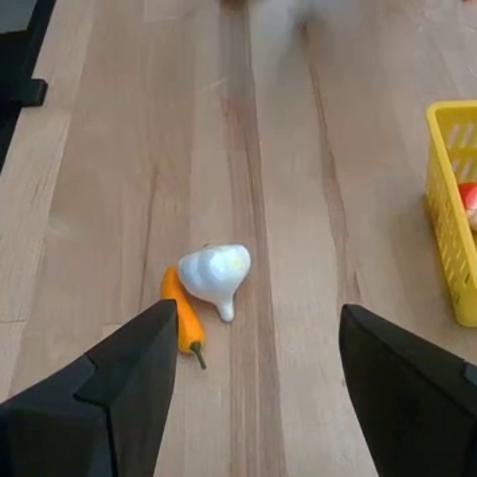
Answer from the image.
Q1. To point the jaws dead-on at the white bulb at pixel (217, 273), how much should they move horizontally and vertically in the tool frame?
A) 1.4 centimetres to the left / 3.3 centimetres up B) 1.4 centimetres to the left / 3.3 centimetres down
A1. B

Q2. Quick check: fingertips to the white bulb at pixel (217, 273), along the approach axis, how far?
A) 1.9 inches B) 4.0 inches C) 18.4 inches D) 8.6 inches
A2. B

